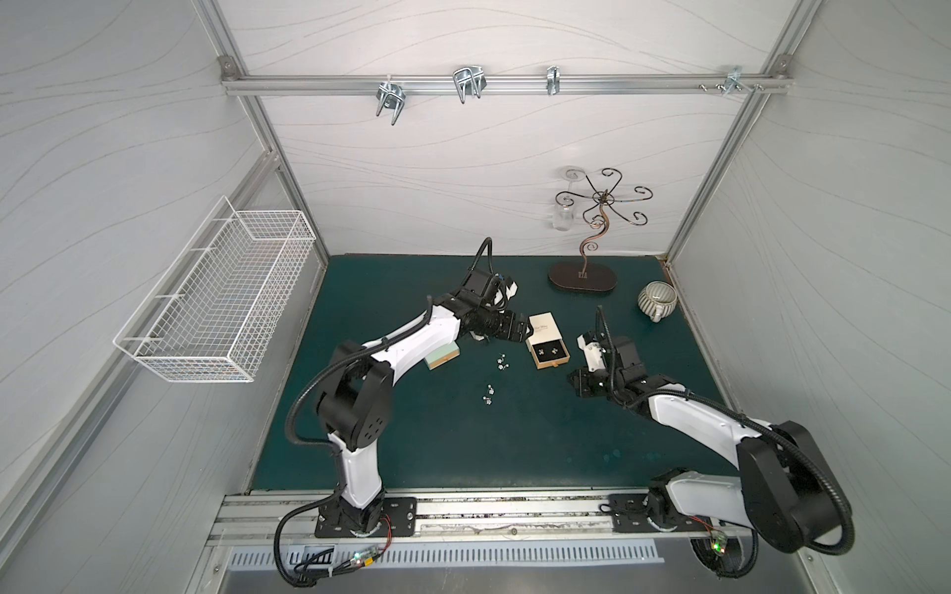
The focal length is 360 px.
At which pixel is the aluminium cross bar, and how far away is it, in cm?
(763, 85), 80.8 cm
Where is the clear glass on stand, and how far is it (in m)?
(562, 216), 1.063 m
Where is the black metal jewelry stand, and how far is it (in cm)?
(582, 275), 117.2 cm
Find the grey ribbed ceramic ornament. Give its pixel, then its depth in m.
(658, 298), 1.113 m
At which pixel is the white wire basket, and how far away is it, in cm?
(215, 314), 69.5 cm
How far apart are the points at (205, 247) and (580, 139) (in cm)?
88.2
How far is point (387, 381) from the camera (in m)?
0.476
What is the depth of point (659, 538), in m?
0.728
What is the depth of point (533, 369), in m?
0.976
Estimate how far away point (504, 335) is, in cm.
78.9
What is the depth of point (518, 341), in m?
0.788
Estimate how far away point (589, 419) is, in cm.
89.5
